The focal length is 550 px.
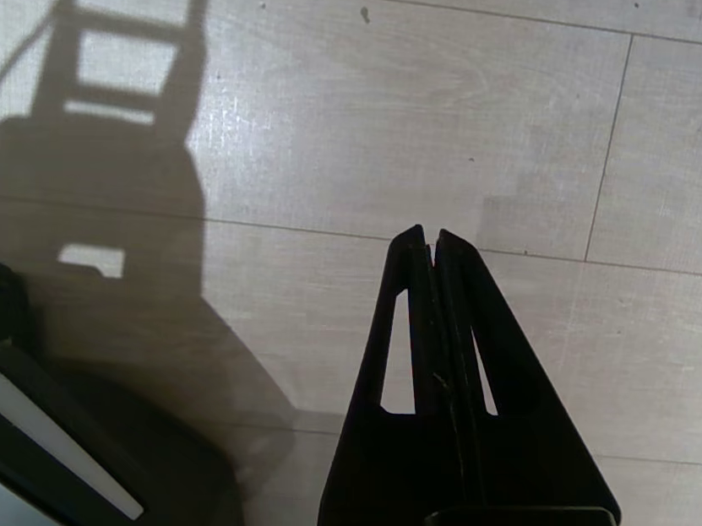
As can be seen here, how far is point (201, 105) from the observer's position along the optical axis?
0.47m

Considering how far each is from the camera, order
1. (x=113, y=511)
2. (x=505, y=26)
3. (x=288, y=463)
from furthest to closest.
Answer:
1. (x=288, y=463)
2. (x=505, y=26)
3. (x=113, y=511)

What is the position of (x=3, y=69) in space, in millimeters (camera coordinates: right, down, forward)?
(-286, -160, 468)

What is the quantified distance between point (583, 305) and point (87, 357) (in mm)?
470

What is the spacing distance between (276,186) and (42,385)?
0.775 feet

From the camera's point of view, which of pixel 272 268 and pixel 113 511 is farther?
pixel 272 268

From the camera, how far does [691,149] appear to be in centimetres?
46.3

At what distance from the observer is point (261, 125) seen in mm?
472

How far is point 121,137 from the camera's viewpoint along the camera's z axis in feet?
1.57

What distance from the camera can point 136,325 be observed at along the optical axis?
0.52m

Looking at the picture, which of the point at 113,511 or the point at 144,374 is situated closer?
the point at 113,511

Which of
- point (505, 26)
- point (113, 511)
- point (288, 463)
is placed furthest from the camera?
point (288, 463)

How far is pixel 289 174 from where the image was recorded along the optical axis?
481mm

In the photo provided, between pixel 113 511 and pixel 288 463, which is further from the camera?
pixel 288 463

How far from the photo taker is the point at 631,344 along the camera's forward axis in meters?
0.51

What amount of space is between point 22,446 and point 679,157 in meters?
0.53

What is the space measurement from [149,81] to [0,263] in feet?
0.69

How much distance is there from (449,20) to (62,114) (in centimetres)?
33.4

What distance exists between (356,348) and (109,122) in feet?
0.96

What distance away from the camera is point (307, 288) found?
0.51 meters

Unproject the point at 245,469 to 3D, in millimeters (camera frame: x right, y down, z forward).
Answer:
(-106, 206, 549)

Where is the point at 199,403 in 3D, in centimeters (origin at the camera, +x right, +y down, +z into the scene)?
(-14.6, 13.5, 53.5)

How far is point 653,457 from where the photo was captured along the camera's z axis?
1.755 ft
